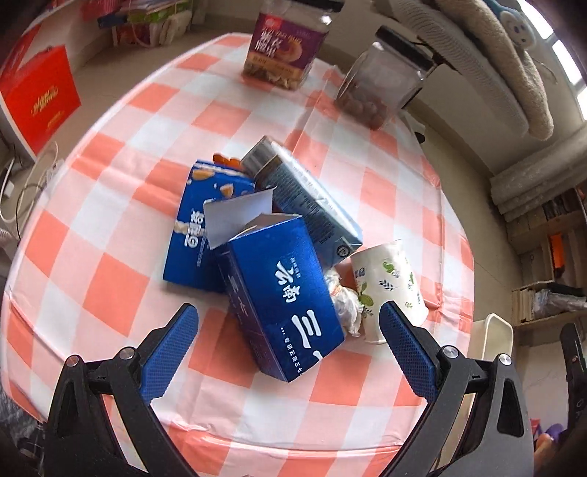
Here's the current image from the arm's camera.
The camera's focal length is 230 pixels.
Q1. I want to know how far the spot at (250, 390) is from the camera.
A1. Approx. 161 millimeters.

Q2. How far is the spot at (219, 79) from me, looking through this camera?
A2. Approx. 259 millimeters.

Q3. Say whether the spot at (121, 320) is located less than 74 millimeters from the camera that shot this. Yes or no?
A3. No.

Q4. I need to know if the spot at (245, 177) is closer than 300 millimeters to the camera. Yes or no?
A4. Yes.

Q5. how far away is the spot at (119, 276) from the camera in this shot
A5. Approx. 155 millimeters.

